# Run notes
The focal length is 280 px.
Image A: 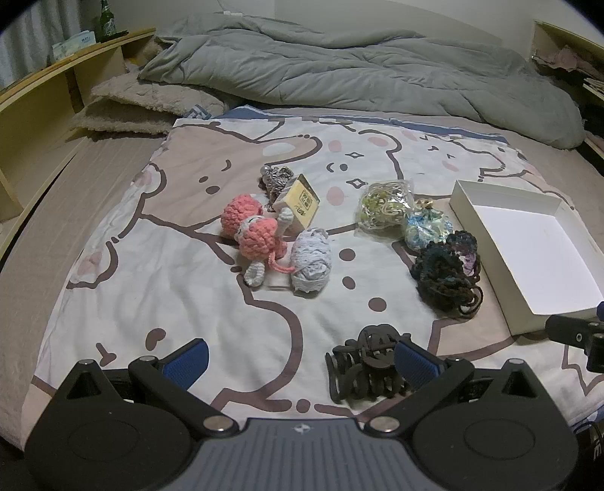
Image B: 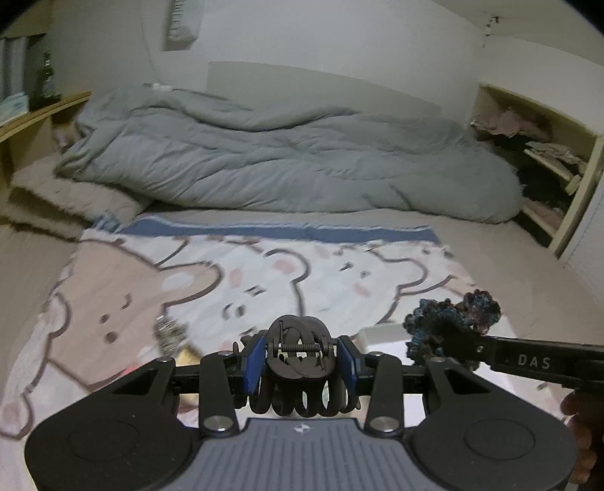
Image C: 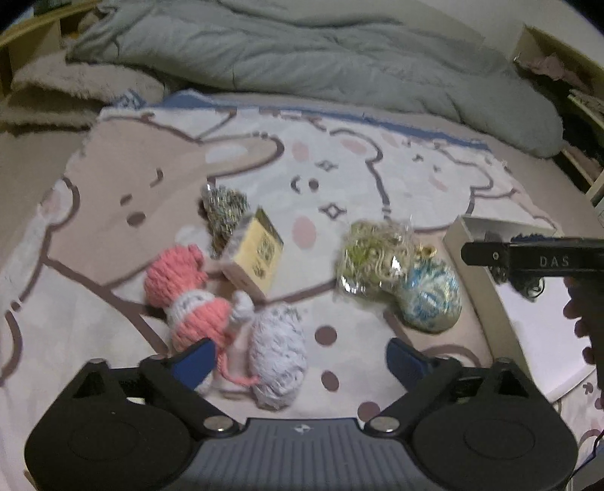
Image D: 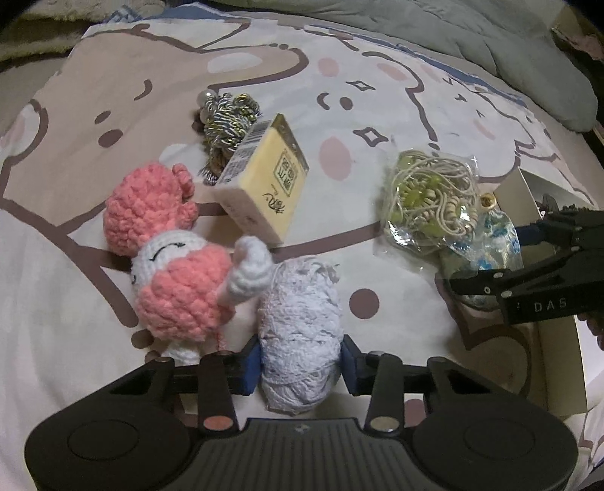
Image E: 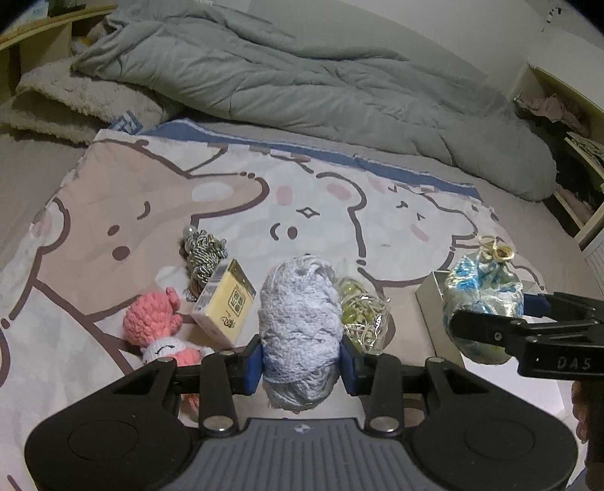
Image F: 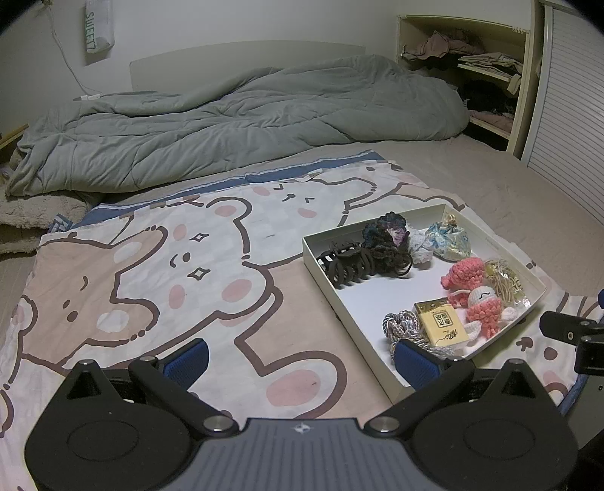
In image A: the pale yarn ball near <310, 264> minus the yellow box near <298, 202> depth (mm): -61
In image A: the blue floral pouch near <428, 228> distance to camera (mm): 351
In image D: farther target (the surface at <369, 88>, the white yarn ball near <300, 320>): surface at <369, 88>
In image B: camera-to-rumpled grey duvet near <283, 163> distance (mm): 807
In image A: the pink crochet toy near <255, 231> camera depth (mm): 310
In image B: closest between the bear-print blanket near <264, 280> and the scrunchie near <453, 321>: scrunchie
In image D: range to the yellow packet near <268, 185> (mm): 155
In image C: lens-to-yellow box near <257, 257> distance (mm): 252
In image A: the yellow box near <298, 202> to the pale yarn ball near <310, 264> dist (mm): 106
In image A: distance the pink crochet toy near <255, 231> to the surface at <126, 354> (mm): 199
